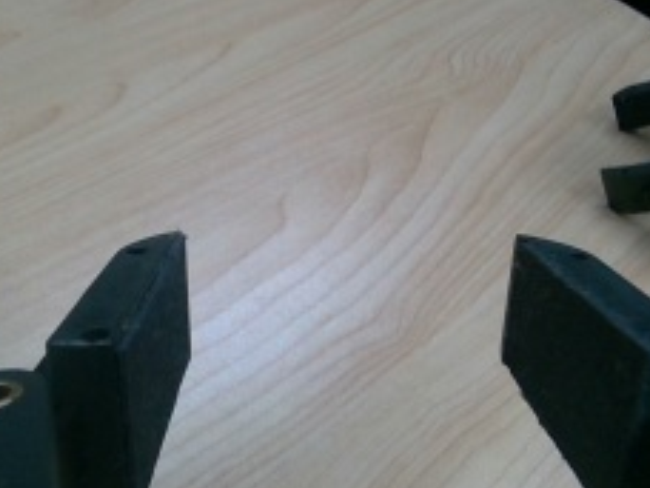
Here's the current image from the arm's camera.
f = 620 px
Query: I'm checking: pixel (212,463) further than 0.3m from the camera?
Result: no
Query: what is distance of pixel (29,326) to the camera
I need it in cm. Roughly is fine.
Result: I'd estimate 20cm.
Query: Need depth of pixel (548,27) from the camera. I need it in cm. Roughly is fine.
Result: Its depth is about 40cm.
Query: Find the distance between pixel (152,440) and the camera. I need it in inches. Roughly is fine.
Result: I'd estimate 3in.
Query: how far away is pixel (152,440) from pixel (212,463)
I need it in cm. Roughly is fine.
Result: Somewhere around 12cm.
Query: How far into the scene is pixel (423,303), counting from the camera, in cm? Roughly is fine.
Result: 24cm from the camera.
